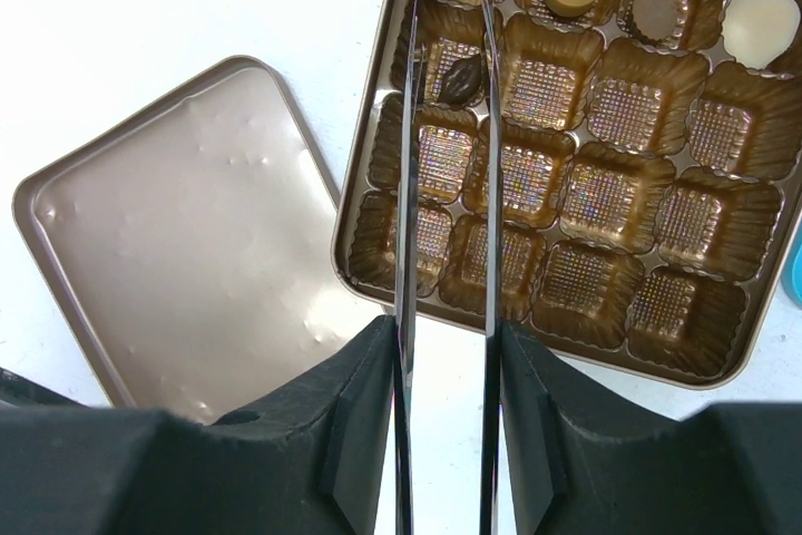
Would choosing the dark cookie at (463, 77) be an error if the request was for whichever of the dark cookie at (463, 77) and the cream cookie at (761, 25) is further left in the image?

no

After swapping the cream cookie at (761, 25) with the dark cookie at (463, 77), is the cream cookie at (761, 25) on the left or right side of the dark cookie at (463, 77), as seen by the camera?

left

